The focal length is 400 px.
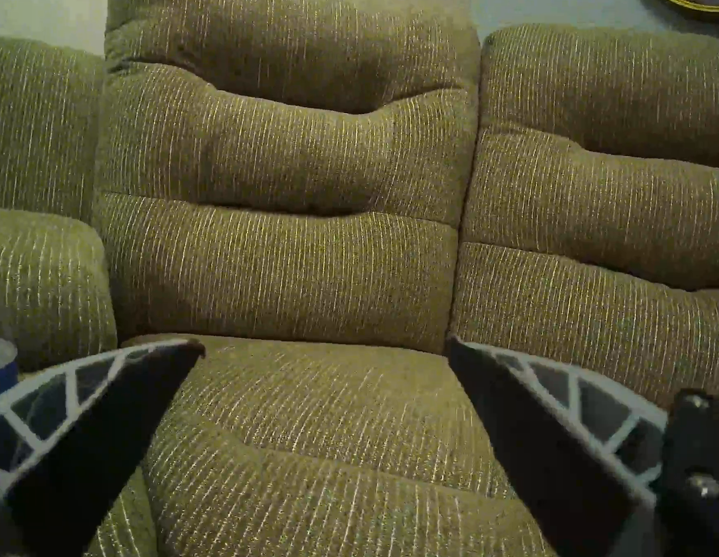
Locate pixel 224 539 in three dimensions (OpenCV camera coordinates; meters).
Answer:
(-0.084, 0.171, 0.245)

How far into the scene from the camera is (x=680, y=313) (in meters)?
0.54

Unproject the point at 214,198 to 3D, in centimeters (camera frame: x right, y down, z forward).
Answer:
(-23.5, -12.9, 62.2)

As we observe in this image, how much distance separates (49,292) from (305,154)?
44.2cm

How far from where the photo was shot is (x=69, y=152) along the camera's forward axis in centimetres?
59.1

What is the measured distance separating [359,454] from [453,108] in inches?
23.46

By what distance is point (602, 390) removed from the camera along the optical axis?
0.267 ft

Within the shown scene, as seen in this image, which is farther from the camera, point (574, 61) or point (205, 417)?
point (574, 61)

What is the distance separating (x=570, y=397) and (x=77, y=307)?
0.34 metres

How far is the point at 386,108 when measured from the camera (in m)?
0.70

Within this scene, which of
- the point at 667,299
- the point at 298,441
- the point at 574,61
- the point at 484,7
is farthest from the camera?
the point at 484,7

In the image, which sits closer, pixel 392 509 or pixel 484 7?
pixel 392 509

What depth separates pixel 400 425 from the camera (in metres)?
0.40

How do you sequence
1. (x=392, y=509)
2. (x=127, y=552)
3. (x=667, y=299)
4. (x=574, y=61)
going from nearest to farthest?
(x=127, y=552)
(x=392, y=509)
(x=667, y=299)
(x=574, y=61)

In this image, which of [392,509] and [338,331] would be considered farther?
[338,331]

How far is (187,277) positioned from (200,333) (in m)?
0.09

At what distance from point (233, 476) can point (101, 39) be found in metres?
1.02

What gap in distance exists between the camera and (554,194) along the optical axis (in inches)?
25.08

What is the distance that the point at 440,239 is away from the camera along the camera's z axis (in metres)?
0.68

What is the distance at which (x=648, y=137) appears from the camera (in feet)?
2.04

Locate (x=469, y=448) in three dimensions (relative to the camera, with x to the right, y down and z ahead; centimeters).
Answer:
(10.4, 15.9, 38.2)

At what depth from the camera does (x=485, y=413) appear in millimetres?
103

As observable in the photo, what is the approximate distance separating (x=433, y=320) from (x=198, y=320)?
1.259 ft
